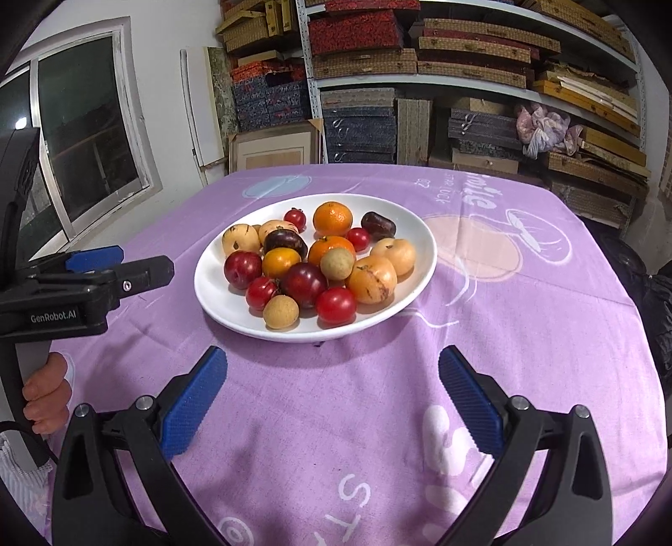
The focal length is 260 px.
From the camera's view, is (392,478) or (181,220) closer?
(392,478)

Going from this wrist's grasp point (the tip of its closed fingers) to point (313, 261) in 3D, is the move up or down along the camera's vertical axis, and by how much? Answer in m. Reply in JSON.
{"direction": "up", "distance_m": 0.050}

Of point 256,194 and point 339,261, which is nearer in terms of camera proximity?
point 339,261

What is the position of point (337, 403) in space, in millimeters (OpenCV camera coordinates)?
(4, 90, 166)

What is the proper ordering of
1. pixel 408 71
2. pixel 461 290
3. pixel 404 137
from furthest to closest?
1. pixel 404 137
2. pixel 408 71
3. pixel 461 290

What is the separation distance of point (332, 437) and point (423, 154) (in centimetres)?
134.0

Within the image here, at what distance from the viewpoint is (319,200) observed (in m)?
0.364

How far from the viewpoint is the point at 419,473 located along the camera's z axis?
11.7 centimetres

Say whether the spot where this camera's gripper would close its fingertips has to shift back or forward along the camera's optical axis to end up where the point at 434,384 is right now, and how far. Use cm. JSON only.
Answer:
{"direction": "forward", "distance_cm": 2.6}

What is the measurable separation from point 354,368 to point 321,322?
0.049 metres

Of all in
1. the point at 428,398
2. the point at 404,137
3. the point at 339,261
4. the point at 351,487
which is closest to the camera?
the point at 351,487

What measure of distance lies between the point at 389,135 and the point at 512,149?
25.06 inches

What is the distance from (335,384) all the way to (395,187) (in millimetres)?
402

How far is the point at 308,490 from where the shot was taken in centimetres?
11.8

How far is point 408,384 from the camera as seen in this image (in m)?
0.168

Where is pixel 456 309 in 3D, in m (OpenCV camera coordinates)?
(0.116, 0.032, 0.220)

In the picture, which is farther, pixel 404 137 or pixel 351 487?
pixel 404 137

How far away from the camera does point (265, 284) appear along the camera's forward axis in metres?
0.219

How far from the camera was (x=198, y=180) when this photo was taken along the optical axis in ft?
4.494

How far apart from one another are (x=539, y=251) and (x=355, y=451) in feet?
1.103

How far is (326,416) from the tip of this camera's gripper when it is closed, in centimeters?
6.8

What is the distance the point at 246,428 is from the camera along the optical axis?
15.4 centimetres

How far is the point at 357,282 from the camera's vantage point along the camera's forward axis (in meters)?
0.205

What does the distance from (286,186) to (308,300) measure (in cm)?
40.6

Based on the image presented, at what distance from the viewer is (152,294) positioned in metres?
0.289

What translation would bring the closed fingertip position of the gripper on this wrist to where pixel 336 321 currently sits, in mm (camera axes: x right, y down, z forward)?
(2, -1, 67)

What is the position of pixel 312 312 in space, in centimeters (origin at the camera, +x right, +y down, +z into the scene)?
(-1.8, 3.2, 22.7)
